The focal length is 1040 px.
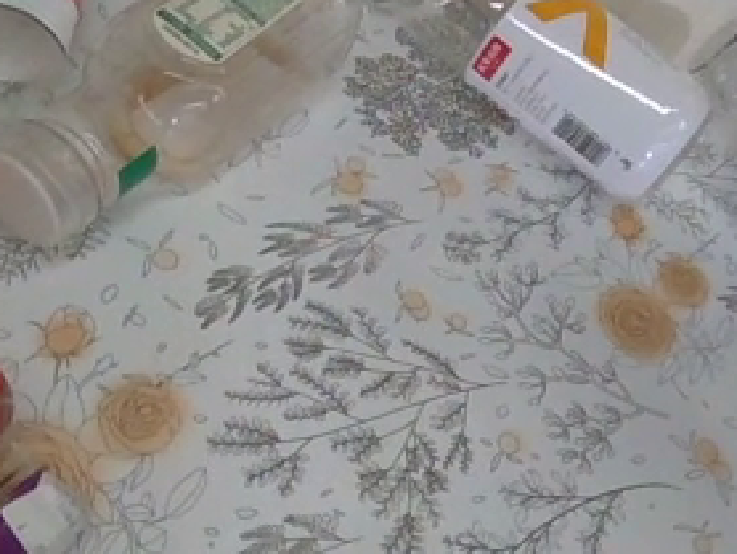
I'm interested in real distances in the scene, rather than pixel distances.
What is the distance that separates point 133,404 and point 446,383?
0.119m

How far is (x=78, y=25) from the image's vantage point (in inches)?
17.49

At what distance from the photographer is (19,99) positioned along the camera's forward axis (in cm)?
41.2

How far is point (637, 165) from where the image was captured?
1.489ft

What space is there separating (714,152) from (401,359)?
9.45 inches

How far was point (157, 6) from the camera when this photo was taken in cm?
38.6

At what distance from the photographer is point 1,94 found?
411mm

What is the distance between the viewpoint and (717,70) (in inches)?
22.92

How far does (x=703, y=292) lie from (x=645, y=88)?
0.344 ft

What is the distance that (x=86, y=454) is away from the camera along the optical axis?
349mm

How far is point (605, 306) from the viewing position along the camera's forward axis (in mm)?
457

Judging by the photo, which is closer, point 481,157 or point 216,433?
point 216,433

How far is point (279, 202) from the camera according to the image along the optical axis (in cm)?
42.8

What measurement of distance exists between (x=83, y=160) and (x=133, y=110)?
0.030 metres

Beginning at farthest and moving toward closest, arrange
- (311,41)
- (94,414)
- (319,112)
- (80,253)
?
(319,112) > (311,41) > (80,253) > (94,414)

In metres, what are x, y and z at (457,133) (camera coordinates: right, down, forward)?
(0.042, -0.067, 0.484)

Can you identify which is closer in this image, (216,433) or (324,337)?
(216,433)

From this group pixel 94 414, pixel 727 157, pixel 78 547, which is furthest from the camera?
pixel 727 157

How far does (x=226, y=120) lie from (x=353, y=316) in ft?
0.295

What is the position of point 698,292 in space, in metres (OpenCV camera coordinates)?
(0.158, 0.008, 0.481)

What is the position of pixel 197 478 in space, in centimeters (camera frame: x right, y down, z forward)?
(-5.6, 6.7, 35.7)

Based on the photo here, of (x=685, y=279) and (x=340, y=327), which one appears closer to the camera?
(x=340, y=327)

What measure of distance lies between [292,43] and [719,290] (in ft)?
0.772
